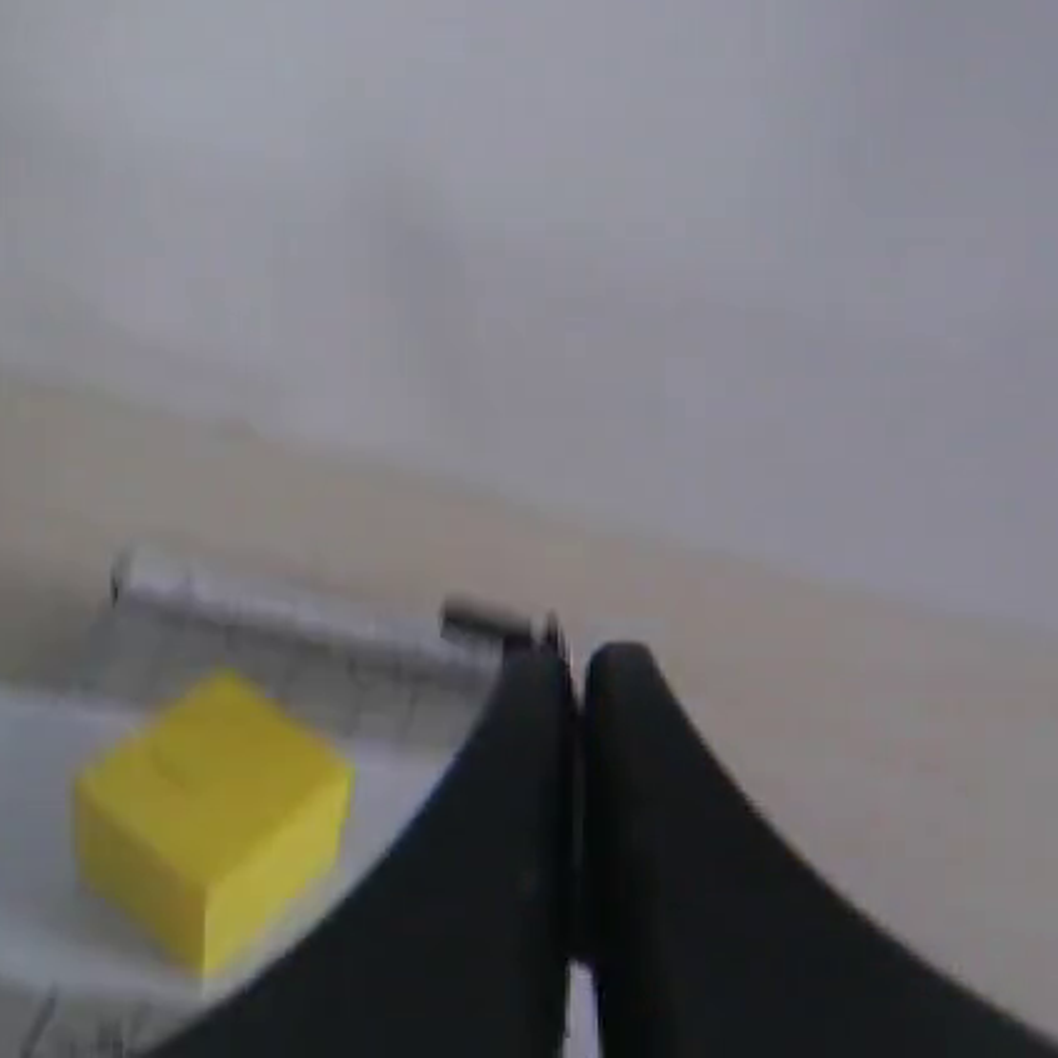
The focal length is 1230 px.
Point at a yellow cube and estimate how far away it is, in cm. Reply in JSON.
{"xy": [211, 814], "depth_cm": 38.3}
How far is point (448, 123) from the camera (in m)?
0.523
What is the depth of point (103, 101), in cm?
54.9
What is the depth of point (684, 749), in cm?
9.4
